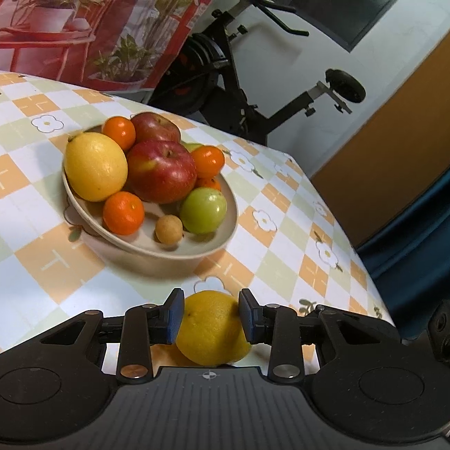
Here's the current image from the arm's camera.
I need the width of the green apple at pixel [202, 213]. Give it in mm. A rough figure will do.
43 millimeters
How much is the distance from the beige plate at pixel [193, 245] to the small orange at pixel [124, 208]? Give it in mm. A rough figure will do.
80 millimeters
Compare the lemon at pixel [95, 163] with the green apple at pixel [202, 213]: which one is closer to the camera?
the lemon
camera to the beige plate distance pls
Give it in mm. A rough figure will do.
252 millimeters
